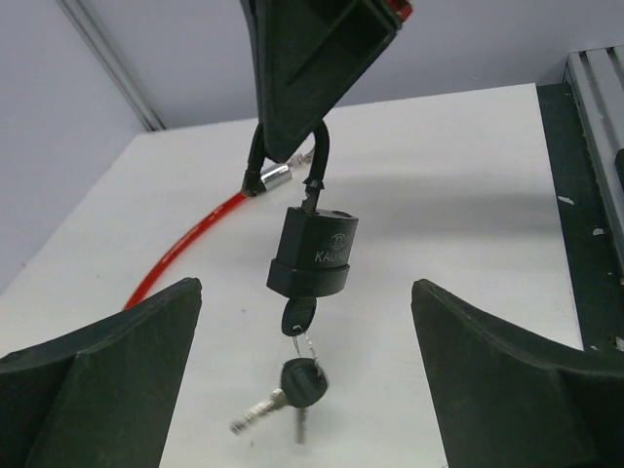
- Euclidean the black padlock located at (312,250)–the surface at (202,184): 0.407 m
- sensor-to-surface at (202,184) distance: 0.562 m
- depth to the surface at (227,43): 0.614 m
